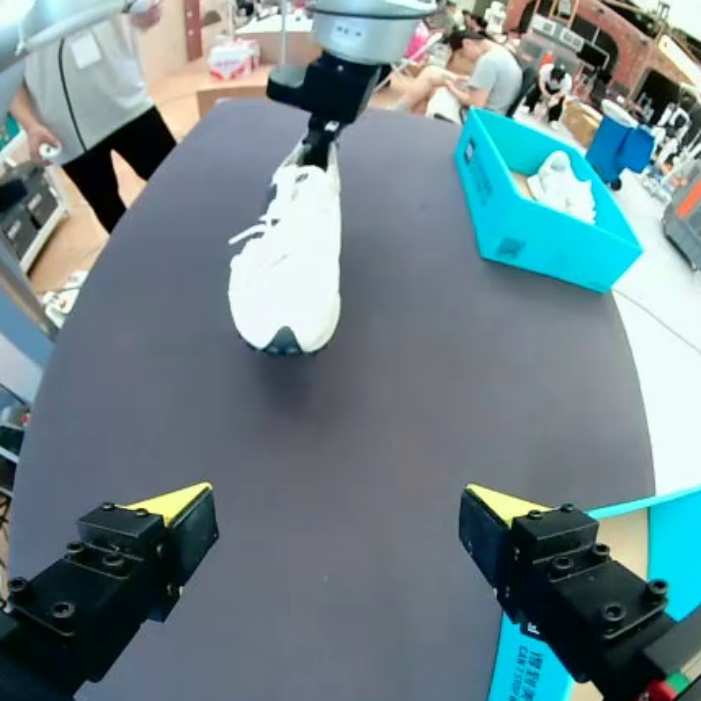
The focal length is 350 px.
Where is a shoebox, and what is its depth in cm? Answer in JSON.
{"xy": [522, 232], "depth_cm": 45.3}
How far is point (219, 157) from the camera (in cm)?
59.6
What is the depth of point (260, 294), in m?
0.285
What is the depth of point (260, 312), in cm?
28.4
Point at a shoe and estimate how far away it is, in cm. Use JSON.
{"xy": [286, 303], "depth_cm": 27.7}
